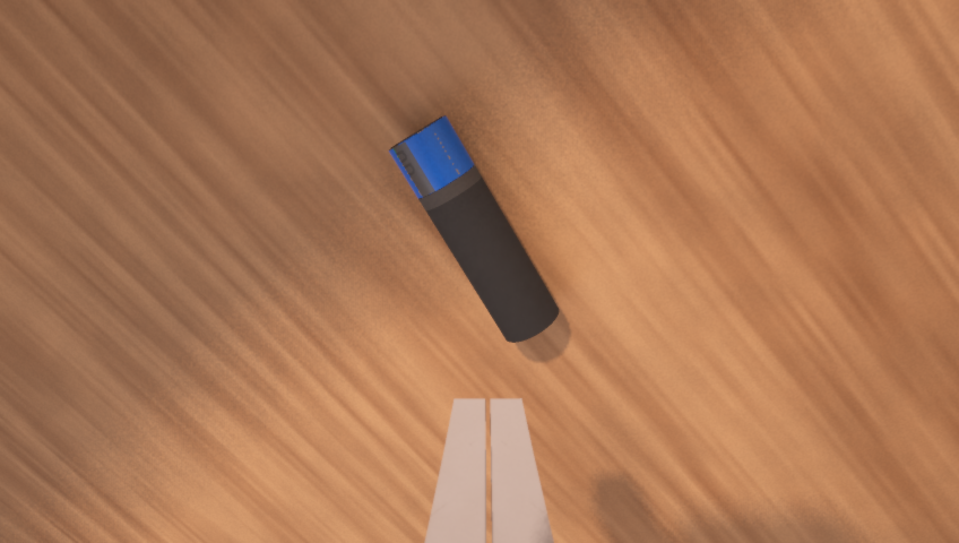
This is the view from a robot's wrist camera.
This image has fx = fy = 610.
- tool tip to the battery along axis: 2.6 inches
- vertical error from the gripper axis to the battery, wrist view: up 0.6 inches
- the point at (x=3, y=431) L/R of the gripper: left
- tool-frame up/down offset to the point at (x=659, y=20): up 2.7 inches
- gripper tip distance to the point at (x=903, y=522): 6.9 inches
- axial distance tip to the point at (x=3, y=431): 4.4 inches
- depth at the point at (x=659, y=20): 6.1 inches
